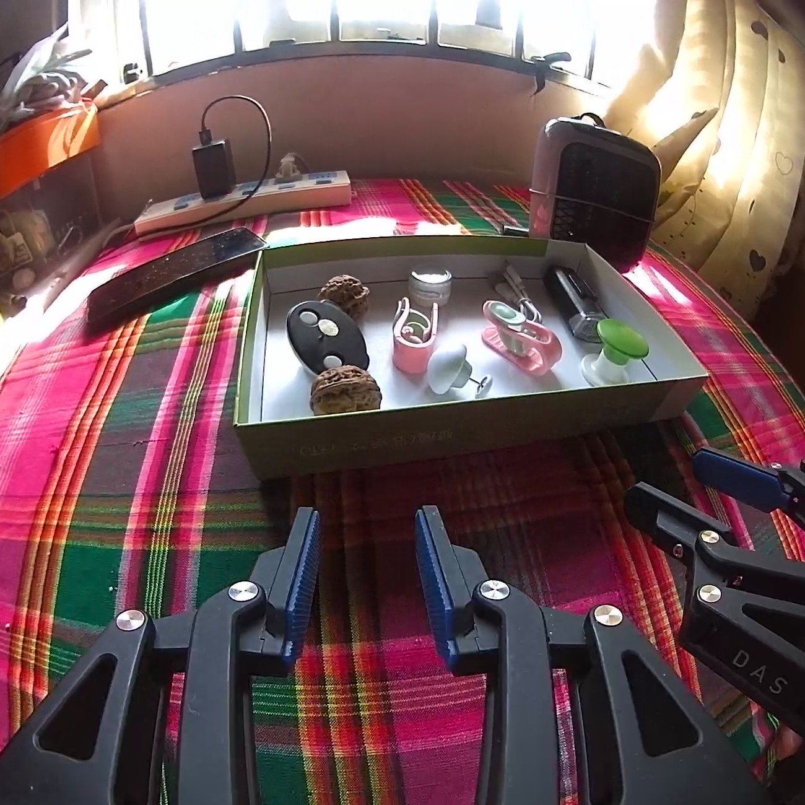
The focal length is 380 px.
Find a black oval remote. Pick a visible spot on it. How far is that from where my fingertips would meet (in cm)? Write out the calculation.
Where the fingertips would meet: pixel (364, 520), depth ≈ 13.1 cm
Black oval remote: pixel (326, 339), depth ≈ 17.5 cm
Forward = object depth - fingertip depth = 17.5 - 13.1 = 4.4 cm
Right of the fingertips ≈ -1.8 cm
Down from the fingertips ≈ -7.3 cm
Straight-line distance = √(forward² + right² + down²) = √(4.4² + (-1.8)² + (-7.3)²) = 8.7 cm
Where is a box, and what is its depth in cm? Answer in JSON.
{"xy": [415, 426], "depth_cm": 13.4}
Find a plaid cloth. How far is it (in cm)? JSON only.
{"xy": [106, 490], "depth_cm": 14.9}
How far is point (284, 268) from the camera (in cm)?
22.6
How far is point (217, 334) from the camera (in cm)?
21.8
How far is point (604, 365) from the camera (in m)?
0.18
